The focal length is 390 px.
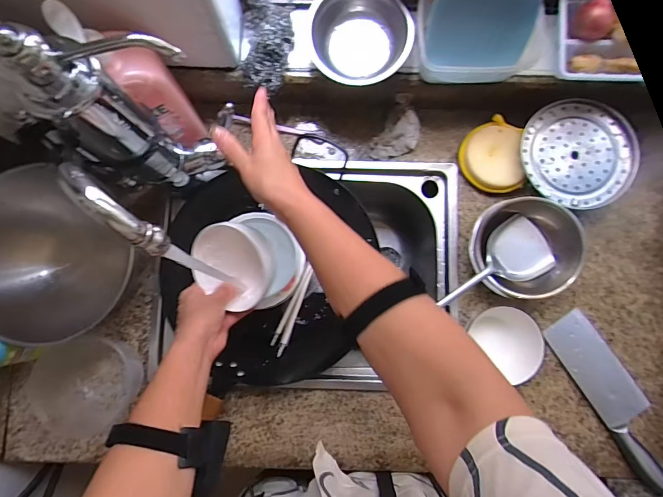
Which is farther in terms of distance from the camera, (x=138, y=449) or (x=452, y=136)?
(x=452, y=136)

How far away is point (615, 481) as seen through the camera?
0.58m

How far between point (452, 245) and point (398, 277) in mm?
310

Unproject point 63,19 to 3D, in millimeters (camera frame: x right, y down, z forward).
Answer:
(-255, -219, 374)

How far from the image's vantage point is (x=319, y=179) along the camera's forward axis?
63.3 centimetres

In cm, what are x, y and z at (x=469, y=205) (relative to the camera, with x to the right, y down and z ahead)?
(22.4, -7.0, 64.0)

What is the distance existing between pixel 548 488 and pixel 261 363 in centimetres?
46.1

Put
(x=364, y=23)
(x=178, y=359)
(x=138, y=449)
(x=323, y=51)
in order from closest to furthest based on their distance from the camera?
(x=138, y=449)
(x=178, y=359)
(x=323, y=51)
(x=364, y=23)

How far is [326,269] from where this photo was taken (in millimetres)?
372

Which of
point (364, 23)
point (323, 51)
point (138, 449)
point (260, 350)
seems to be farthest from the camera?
point (364, 23)

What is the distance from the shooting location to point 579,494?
22.6 cm

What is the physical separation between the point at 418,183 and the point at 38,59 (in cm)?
50.5

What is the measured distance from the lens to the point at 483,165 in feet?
2.03

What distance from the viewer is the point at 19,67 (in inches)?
11.56

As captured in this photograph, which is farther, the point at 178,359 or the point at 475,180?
the point at 475,180

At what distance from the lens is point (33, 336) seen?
586 mm

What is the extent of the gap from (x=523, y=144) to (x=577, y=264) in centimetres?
19.5

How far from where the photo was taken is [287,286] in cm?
62.6

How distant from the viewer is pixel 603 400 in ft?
2.00

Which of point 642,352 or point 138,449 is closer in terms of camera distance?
point 138,449

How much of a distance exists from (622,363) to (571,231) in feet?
0.75

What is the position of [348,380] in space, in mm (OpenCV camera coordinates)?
(26, 204, 605)

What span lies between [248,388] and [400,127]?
479 mm
